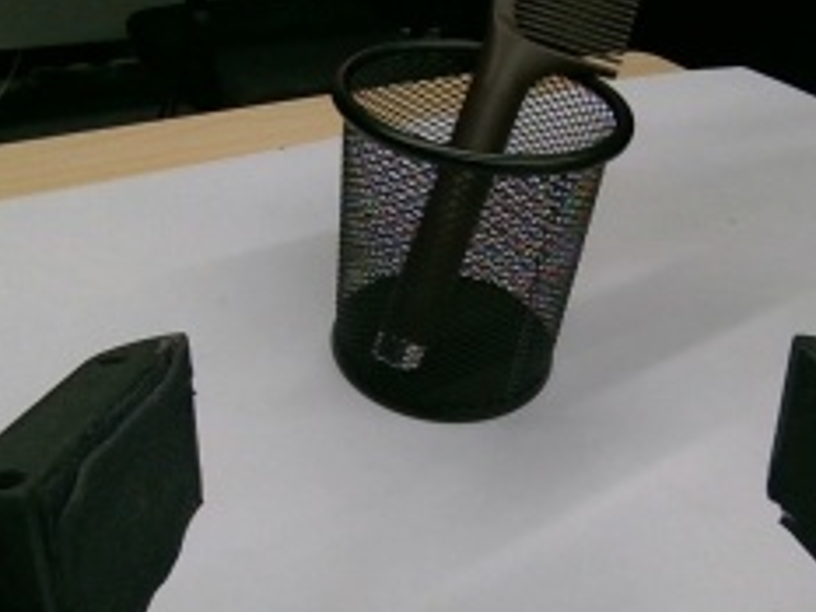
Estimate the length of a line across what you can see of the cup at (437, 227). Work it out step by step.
Physical span ≈ 7.6 cm
Endpoints: (341, 200), (577, 267)
Span in the image = √((577 - 341)² + (267 - 200)²) = 245 px
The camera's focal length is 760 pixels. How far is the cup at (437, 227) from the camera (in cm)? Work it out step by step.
Distance from the camera = focal length · physical span / span in the image = 760 · 7.6 / 245 = 23.6 cm
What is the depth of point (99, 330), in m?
0.277
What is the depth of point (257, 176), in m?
0.374
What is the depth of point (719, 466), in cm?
26.0
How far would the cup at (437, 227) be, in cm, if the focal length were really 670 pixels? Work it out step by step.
Distance from the camera = focal length · physical span / span in the image = 670 · 7.6 / 245 = 20.8 cm
